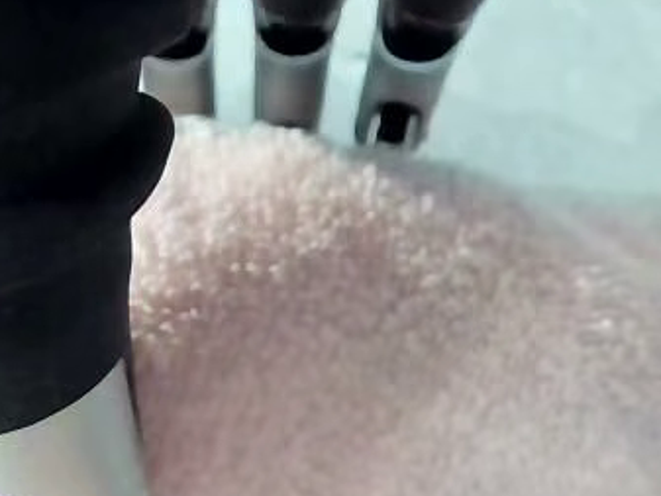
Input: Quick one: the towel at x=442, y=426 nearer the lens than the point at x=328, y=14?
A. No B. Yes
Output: A. No
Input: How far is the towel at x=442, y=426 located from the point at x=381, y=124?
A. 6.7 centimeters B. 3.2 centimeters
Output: A. 6.7 centimeters
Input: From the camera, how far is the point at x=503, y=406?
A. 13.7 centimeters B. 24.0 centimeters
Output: A. 13.7 centimeters
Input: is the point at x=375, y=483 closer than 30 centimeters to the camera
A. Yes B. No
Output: A. Yes
